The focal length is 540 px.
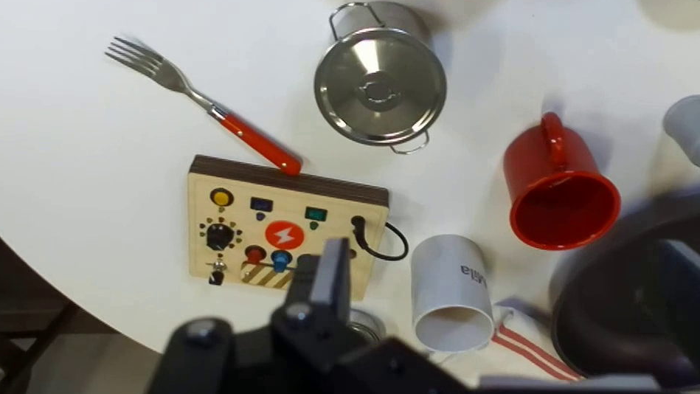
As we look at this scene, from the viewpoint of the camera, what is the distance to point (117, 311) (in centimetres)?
71.6

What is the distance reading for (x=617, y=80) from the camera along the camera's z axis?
458 millimetres

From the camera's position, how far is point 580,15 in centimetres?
42.5

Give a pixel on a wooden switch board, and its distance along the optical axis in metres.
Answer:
[284,235], 0.567 metres

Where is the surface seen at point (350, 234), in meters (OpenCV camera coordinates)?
(0.001, 0.038, 0.558)

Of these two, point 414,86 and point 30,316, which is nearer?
point 414,86

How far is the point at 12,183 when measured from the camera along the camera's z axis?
0.585 m

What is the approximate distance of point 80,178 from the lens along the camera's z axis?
0.574 meters

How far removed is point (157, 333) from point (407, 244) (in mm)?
379

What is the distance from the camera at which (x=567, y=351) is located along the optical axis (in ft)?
2.060

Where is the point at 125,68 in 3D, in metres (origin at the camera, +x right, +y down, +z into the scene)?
(-0.194, -0.111, 0.487)

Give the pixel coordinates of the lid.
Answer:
(380, 86)

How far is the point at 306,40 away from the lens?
45.5cm

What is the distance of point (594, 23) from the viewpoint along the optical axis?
0.427m

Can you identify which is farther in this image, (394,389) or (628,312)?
(628,312)

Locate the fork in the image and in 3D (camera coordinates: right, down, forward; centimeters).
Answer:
(215, 113), at (-12.1, -7.6, 50.3)

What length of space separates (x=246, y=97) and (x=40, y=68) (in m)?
0.176

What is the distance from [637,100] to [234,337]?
1.541 ft

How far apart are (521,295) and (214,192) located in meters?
0.381

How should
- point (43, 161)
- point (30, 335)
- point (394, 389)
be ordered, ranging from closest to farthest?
point (394, 389)
point (43, 161)
point (30, 335)
